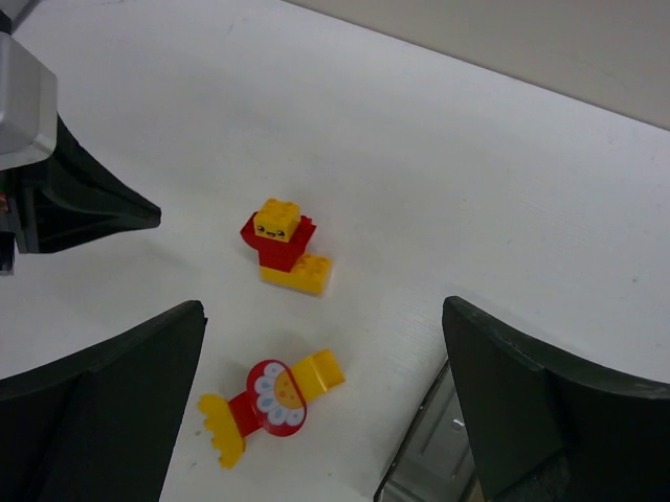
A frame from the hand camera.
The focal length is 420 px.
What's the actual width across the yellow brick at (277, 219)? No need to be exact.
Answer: ~4 cm.
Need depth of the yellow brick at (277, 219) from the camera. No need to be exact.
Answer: ~36 cm.
